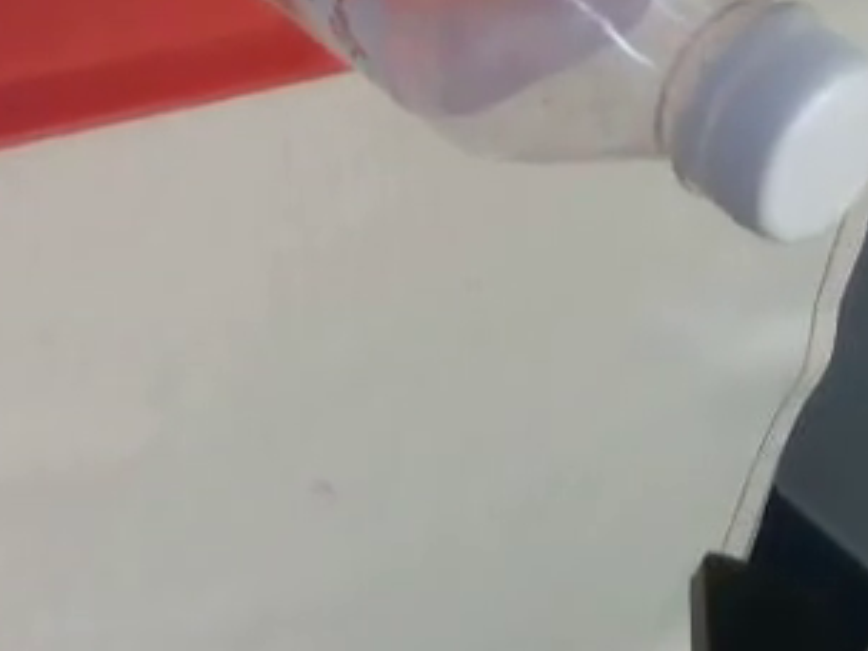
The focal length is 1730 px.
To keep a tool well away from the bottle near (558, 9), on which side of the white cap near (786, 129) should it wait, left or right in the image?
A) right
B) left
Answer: A
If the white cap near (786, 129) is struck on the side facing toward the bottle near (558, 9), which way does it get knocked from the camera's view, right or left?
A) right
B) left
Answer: A
